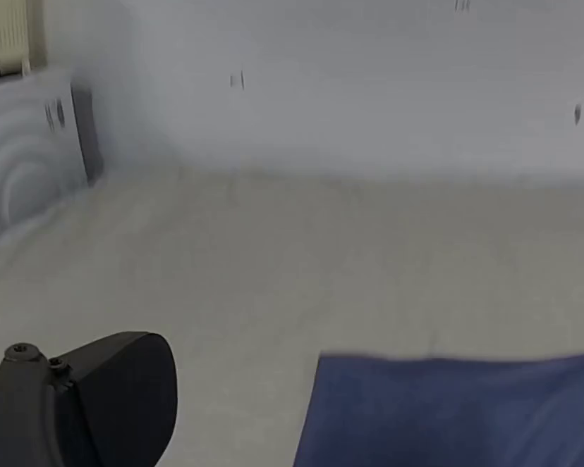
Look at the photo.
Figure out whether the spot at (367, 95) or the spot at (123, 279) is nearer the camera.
The spot at (123, 279).
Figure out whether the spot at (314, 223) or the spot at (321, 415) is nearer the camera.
The spot at (321, 415).
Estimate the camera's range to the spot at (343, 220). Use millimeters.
844 millimetres.
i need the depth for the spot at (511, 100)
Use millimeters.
903 millimetres.
